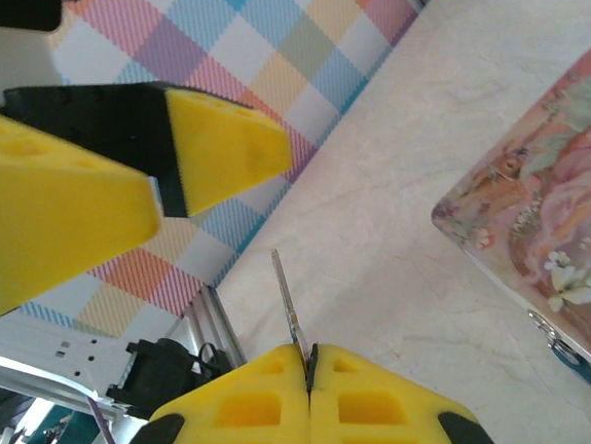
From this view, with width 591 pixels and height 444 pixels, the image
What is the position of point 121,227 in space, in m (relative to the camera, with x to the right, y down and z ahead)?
(-0.038, 0.001, 0.089)

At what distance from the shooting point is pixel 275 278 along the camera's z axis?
2.019 ft

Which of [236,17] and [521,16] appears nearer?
[521,16]

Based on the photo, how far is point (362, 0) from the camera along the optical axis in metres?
0.763

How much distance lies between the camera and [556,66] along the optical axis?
41.9 centimetres

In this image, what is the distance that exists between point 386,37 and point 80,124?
2.534 feet

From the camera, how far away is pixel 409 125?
0.567 m

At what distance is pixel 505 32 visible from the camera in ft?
1.699

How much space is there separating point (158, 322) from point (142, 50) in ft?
1.619

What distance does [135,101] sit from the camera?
0.181 meters

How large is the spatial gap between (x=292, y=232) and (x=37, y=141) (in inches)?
22.23

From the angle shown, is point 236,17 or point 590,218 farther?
point 236,17

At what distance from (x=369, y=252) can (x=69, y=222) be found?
42.5cm

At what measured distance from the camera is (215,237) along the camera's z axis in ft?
2.580

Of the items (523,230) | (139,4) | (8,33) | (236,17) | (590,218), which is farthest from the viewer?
(236,17)

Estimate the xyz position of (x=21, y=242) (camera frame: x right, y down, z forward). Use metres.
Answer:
(-0.055, 0.004, 0.081)

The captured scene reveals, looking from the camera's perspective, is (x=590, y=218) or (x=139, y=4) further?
(x=139, y=4)

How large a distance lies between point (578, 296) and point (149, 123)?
231 millimetres

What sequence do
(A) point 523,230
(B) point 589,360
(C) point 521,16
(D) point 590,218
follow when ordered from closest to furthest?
(B) point 589,360, (D) point 590,218, (A) point 523,230, (C) point 521,16

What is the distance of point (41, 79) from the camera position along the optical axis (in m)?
0.159

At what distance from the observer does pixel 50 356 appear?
41.2 centimetres

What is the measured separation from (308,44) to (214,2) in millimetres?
183

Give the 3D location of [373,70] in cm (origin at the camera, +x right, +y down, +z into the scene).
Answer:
(15.9, -30.9, 81.4)
